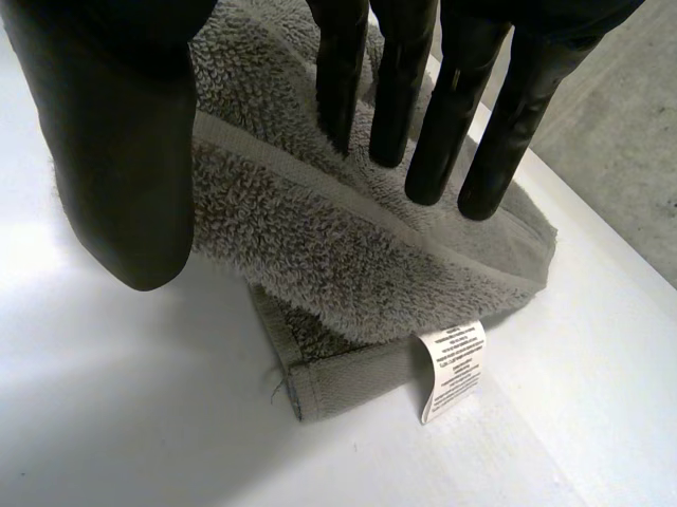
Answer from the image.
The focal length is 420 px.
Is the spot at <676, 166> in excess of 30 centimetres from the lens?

yes

